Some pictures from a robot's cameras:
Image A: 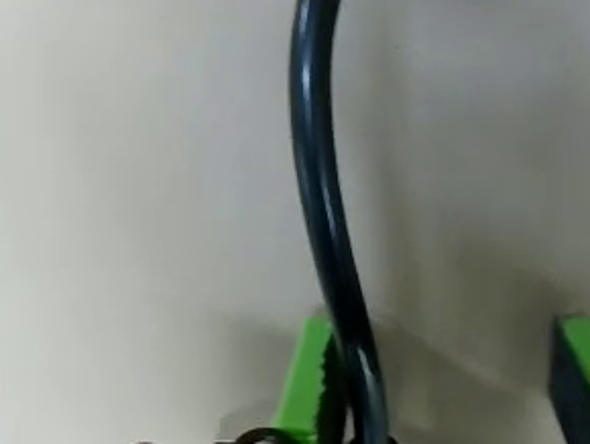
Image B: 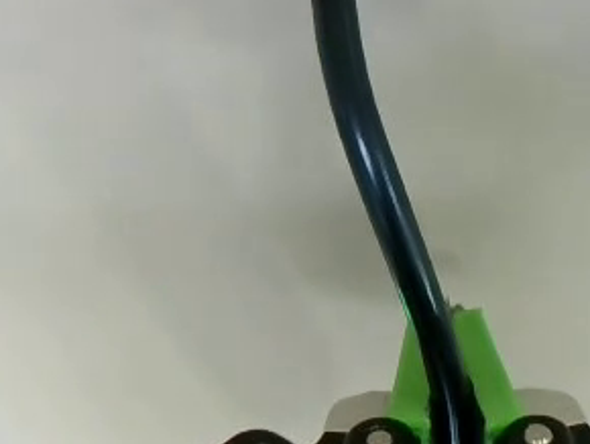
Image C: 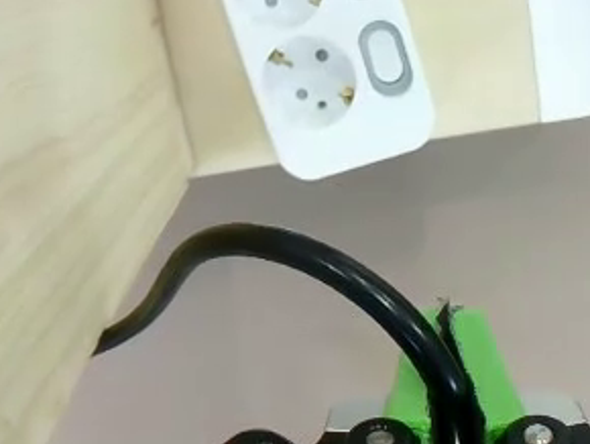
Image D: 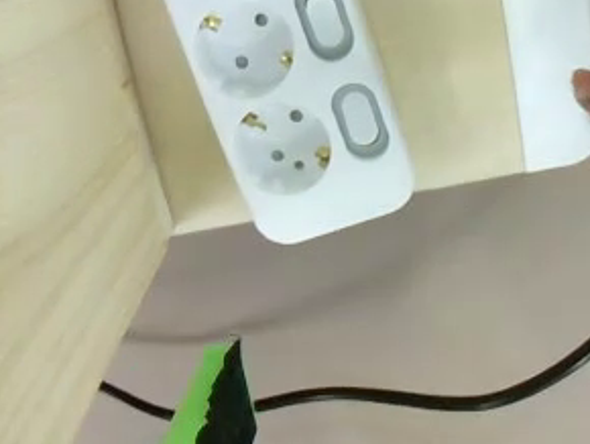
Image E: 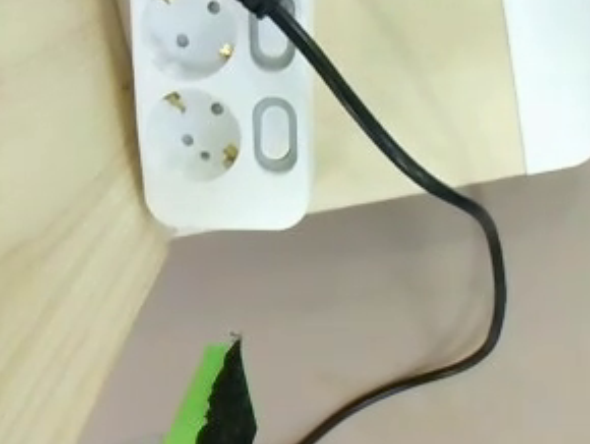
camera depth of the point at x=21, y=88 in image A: 17 centimetres
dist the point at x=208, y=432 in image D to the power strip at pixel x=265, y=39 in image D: 19 centimetres
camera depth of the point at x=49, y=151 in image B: 23 centimetres
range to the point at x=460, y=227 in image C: 41 centimetres
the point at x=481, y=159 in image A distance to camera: 15 centimetres
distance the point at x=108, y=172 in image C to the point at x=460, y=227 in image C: 23 centimetres
